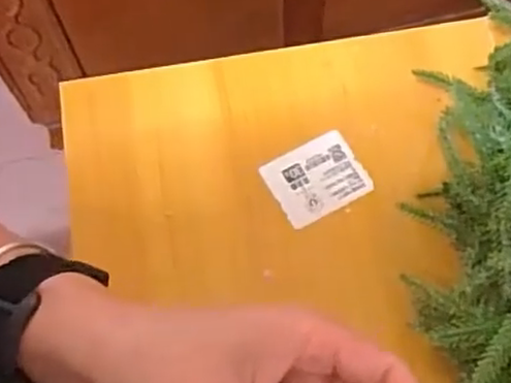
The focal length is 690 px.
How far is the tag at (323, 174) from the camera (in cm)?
43.9
